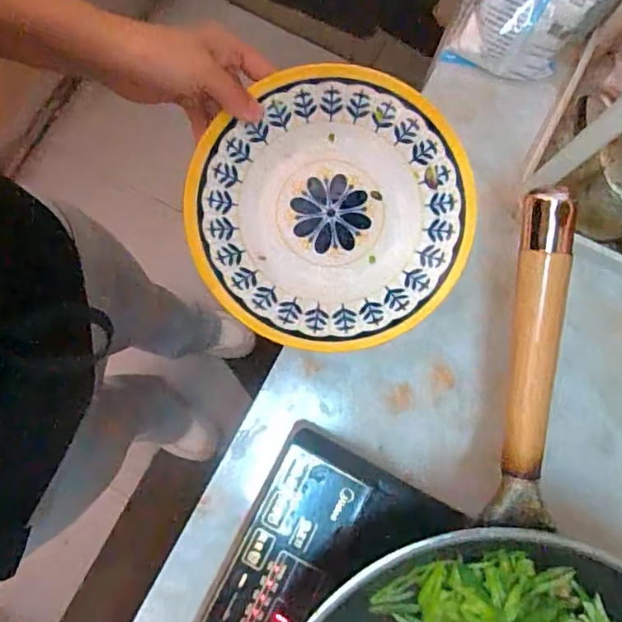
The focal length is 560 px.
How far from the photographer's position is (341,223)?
40.8 centimetres

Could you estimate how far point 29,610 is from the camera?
1.179 meters

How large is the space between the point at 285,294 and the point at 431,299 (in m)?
0.102

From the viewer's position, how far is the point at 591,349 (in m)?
0.514

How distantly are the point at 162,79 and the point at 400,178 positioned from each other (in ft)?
0.585

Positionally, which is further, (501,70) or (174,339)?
(174,339)

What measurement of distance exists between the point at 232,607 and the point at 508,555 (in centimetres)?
21.3

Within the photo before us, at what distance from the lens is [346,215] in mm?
408

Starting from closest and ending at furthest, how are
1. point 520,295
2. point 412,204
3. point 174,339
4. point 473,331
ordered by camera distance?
1. point 520,295
2. point 412,204
3. point 473,331
4. point 174,339

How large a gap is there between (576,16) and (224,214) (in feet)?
1.230

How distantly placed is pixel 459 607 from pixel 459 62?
19.15 inches

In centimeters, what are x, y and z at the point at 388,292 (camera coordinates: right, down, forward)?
(5.4, -1.4, 39.5)

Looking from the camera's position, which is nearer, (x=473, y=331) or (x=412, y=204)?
(x=412, y=204)

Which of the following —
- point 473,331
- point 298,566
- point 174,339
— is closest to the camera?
point 298,566

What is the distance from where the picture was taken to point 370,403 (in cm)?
52.9

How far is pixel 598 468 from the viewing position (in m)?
0.505

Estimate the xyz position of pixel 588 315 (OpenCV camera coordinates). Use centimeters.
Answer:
(25.3, 0.3, 51.3)

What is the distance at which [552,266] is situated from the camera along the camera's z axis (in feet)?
1.145

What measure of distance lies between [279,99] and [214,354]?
2.813 ft

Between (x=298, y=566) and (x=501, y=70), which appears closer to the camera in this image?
(x=298, y=566)

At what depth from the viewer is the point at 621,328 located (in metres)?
0.517

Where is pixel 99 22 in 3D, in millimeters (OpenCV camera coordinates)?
(-131, -179, 330)

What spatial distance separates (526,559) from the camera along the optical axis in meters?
0.417
